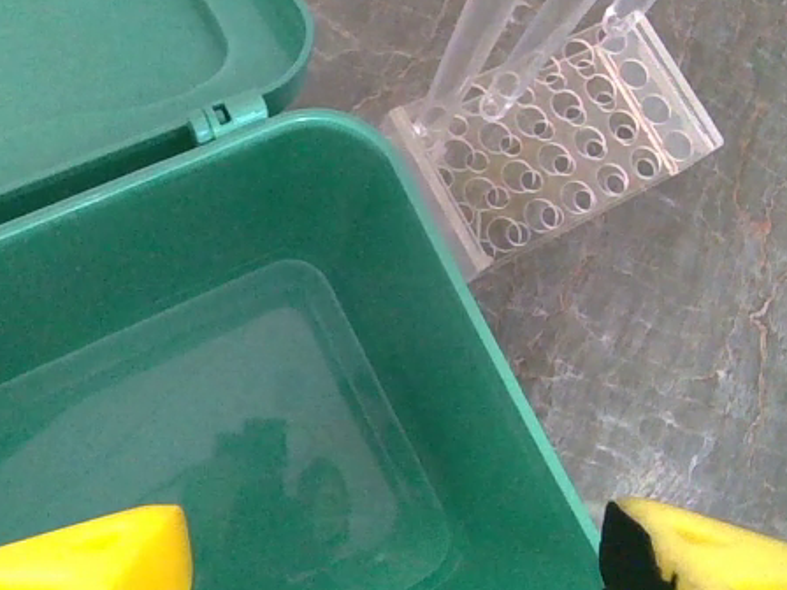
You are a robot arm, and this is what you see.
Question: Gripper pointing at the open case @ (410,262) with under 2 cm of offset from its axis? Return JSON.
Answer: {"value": true}

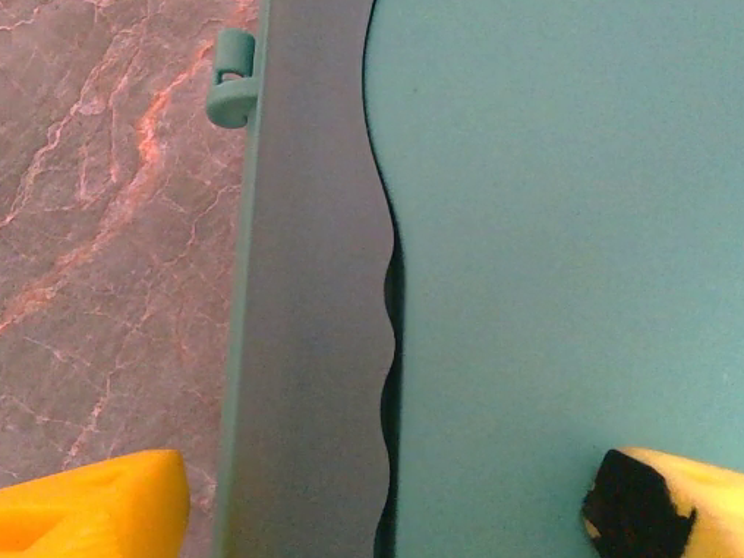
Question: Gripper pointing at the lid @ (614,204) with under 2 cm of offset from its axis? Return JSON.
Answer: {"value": false}

